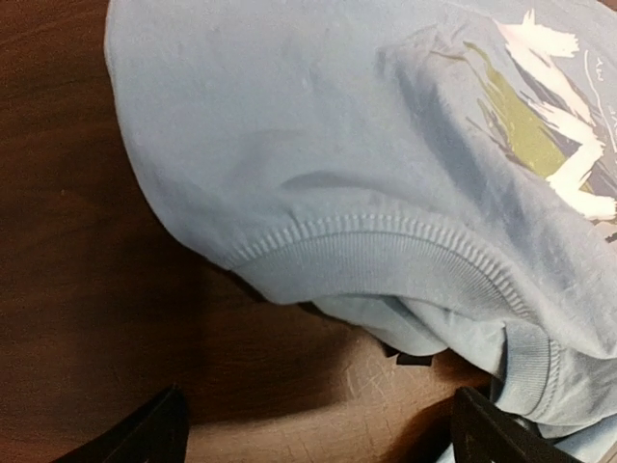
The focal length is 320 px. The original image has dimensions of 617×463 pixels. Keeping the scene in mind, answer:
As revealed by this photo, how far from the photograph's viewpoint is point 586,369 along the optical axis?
0.318 feet

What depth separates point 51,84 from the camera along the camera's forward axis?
0.321 feet

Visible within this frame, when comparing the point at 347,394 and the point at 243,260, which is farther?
the point at 347,394

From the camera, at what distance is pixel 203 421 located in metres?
0.112

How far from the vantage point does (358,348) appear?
0.129 metres

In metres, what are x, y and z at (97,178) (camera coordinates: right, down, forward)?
(-0.085, -0.024, 0.105)

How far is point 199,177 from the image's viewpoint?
0.334 feet

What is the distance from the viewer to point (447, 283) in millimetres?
99

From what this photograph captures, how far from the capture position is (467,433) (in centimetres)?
7.9

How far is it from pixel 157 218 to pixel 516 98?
7.75 inches

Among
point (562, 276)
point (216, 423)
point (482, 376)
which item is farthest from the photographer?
point (482, 376)

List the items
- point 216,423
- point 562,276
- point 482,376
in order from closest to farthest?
point 562,276 → point 216,423 → point 482,376

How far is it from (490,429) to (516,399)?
65 millimetres

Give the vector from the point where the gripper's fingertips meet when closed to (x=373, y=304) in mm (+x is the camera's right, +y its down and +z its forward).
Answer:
(19, -31, 17)

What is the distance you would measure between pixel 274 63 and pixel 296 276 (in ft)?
0.272

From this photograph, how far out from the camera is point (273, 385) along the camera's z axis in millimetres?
120

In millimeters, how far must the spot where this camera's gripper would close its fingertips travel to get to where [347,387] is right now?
37

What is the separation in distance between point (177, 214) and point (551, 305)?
0.128 metres

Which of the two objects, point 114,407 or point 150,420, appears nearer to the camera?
point 150,420

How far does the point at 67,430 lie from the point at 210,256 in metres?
0.106

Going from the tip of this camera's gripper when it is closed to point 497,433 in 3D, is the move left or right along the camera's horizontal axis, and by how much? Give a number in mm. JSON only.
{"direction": "right", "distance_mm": 44}

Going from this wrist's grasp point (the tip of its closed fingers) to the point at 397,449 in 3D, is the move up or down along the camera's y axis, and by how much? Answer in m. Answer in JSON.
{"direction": "down", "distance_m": 0.049}

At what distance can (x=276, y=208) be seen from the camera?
0.097 metres

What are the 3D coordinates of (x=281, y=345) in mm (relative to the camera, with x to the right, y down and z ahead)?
(-13, 40, 121)

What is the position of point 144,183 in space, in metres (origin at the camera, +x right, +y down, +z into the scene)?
(-0.058, -0.019, 0.098)

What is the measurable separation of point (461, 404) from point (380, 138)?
102mm

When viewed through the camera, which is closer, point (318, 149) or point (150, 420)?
point (150, 420)
